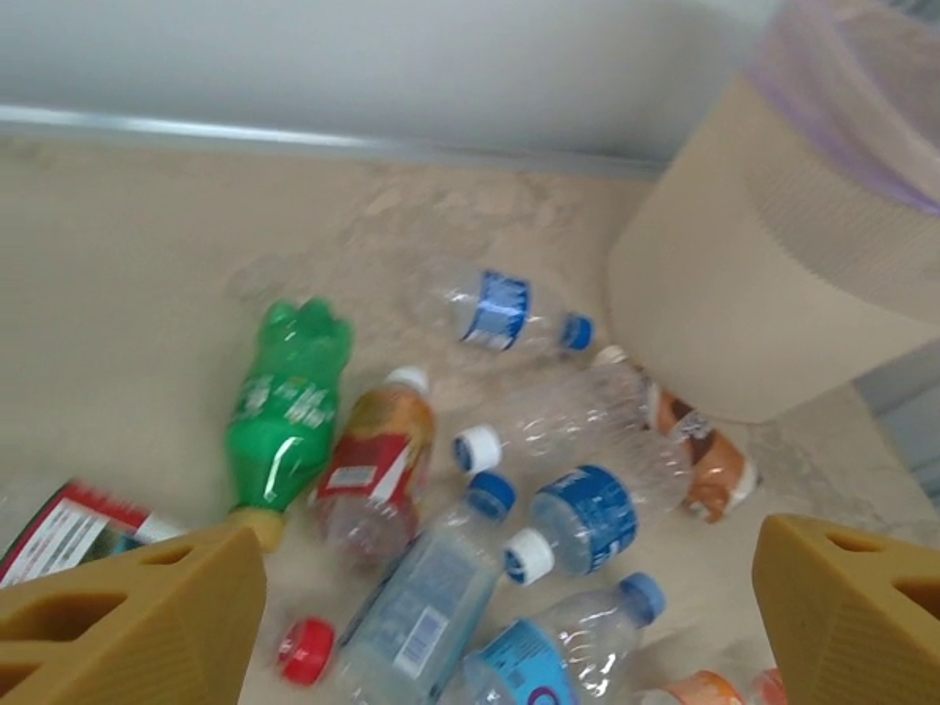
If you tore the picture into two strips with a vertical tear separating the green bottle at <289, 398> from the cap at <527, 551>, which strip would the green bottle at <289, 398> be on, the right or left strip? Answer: left
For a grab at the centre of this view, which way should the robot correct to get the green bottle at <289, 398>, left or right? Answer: left
